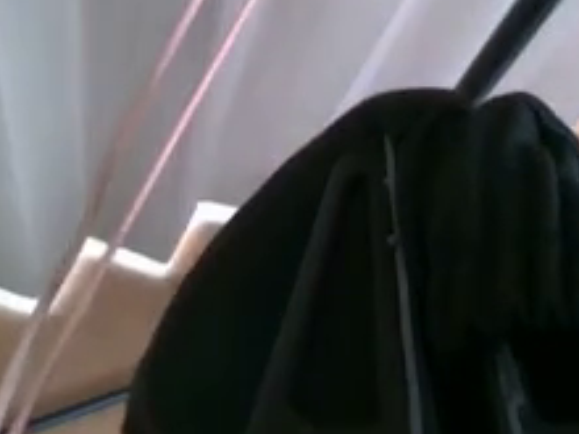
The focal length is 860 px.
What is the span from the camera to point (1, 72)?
77.9 centimetres

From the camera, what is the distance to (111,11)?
81.3cm

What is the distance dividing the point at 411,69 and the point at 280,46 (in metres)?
0.241

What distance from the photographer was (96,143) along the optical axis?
41.02 inches

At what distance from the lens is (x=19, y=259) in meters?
1.156

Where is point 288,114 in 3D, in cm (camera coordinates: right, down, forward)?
(0.0, -13.4, 111.8)

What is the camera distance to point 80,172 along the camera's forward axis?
1084mm

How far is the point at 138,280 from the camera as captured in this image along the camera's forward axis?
1364 mm

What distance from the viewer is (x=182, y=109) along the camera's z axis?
0.996 m

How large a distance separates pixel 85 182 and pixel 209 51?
312 mm

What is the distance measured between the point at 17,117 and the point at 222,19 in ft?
0.722

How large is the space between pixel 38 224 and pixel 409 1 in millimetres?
526

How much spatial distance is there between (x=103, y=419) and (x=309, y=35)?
643 millimetres

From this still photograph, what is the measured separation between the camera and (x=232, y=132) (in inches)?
43.73

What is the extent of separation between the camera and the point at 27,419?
3.947 ft

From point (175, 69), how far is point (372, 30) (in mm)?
228

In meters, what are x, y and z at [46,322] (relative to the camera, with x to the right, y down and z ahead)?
(-0.354, 0.153, 1.293)

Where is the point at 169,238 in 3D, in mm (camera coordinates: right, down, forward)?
(-176, 30, 1303)
